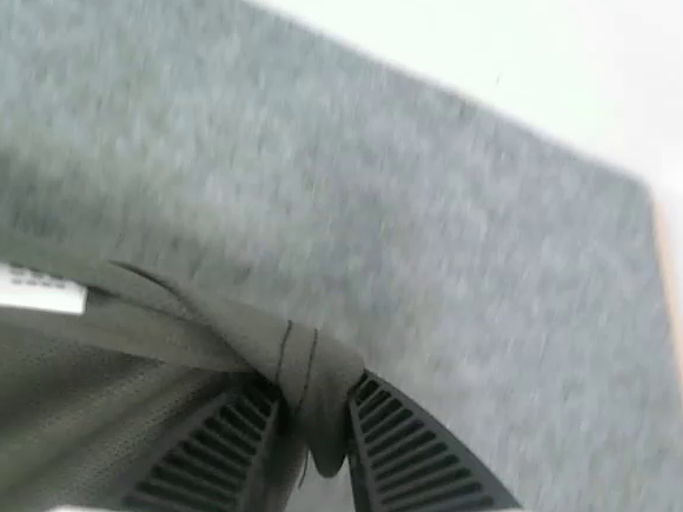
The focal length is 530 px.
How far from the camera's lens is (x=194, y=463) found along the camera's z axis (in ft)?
0.29

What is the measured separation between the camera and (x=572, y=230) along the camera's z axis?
355mm

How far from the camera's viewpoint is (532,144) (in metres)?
0.36

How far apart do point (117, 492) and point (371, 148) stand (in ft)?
0.78

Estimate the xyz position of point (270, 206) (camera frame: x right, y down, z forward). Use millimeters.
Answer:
(-34, -24, 256)

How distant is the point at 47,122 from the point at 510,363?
0.26 metres

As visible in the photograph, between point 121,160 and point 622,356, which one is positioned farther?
point 622,356

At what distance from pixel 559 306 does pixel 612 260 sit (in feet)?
0.22

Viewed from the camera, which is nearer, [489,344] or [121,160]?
[121,160]

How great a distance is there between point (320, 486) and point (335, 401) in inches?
4.80

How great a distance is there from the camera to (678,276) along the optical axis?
1.276ft

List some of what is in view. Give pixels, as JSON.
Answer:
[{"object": "white label", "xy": [39, 292]}]

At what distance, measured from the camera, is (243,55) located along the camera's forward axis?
10.76 inches

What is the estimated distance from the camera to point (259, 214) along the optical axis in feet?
0.83

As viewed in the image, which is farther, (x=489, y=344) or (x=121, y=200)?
(x=489, y=344)

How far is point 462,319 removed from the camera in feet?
0.96

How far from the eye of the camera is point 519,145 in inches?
14.04

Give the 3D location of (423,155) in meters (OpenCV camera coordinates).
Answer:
(0.048, -0.059, 0.311)
